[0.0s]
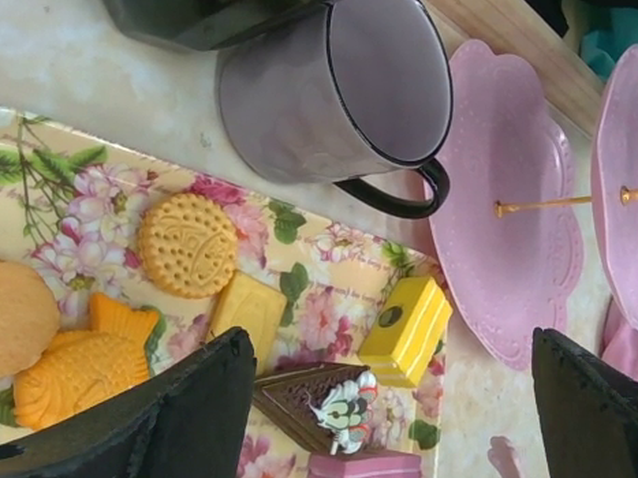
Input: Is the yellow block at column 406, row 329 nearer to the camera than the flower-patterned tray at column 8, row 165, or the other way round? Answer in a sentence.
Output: The flower-patterned tray is nearer the lens.
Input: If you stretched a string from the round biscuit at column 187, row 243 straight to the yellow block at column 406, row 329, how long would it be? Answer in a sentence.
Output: That's roughly 14.1cm.
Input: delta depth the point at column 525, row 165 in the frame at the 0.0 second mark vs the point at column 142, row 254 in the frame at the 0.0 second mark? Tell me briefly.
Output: Looks like 24.1cm.
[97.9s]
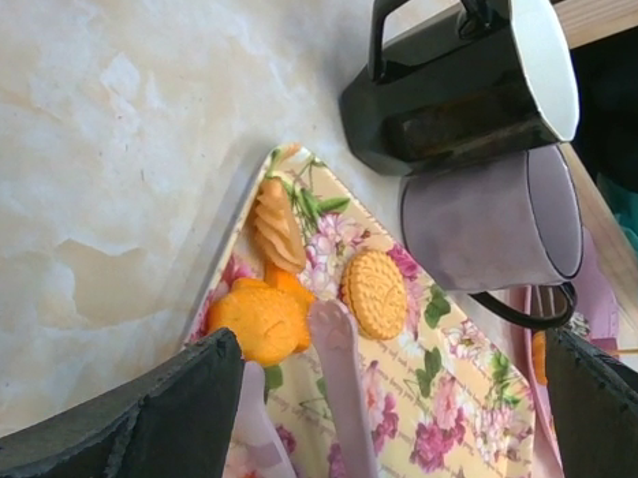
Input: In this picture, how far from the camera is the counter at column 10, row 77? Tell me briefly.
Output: Estimated at 20.4cm.
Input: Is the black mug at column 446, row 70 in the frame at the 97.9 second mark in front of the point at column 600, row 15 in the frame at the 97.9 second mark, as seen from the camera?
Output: Yes.
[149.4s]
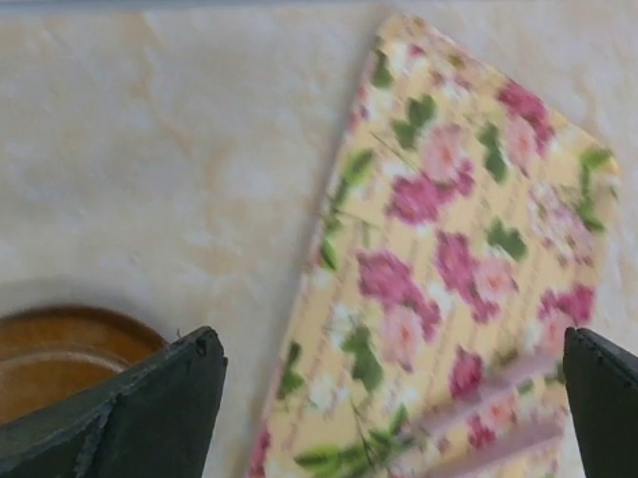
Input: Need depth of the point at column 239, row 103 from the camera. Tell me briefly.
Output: 29.0cm from the camera.
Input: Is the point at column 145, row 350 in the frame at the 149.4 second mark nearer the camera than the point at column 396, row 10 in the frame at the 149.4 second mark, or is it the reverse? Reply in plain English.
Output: The point at column 145, row 350 in the frame at the 149.4 second mark, I think.
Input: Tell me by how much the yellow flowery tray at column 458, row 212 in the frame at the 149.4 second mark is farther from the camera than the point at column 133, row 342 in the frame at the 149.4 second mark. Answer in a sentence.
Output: The gap is 8.9cm.
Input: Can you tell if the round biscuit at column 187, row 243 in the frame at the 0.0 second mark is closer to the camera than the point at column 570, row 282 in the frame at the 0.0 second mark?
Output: Yes.
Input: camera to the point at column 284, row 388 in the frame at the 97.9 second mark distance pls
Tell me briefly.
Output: 26.0cm.
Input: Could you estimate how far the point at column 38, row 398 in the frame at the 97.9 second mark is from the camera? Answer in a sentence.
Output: It's about 18.9cm away.
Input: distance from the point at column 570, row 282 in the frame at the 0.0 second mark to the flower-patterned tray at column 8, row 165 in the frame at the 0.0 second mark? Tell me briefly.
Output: Straight line: 46.2cm.
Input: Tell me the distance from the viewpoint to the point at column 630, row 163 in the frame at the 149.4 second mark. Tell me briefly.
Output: About 43.1cm from the camera.
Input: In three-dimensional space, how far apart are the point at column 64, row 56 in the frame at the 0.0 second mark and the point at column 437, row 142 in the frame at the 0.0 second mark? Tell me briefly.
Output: Close to 16.8cm.
